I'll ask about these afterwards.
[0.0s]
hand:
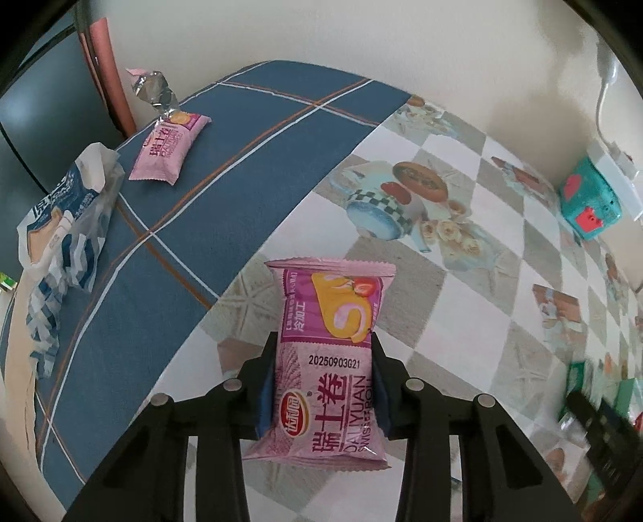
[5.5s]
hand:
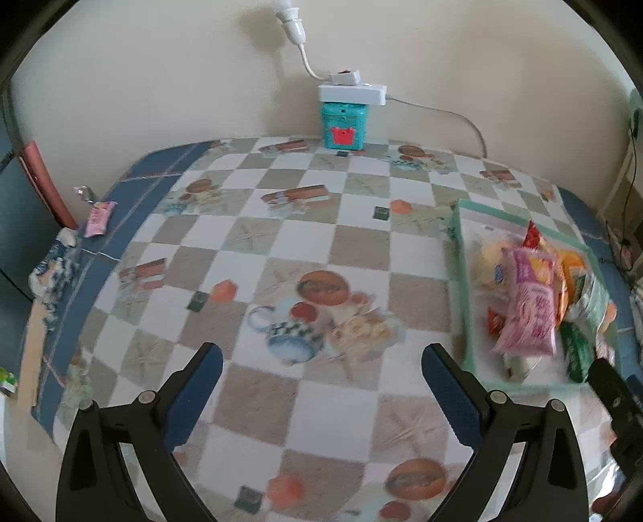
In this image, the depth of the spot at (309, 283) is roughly 25.0 cm.
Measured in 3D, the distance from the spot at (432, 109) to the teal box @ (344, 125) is 18.7 cm.
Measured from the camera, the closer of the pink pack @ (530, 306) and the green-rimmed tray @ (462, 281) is the pink pack.
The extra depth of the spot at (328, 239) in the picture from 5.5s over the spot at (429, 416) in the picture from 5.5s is 11.6 cm.
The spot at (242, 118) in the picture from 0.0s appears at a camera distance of 22.4 cm.
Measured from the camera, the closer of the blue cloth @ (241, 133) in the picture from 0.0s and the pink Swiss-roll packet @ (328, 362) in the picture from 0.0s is the pink Swiss-roll packet.
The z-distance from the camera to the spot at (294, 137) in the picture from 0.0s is 20.8 cm.
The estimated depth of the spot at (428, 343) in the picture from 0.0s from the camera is 13.6 cm.
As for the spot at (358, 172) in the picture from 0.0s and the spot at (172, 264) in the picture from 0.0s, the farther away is the spot at (358, 172) in the picture from 0.0s.
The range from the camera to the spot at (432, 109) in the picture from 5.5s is 36.1 cm.
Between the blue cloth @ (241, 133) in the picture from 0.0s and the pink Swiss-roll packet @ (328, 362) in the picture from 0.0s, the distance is 23.1 cm.
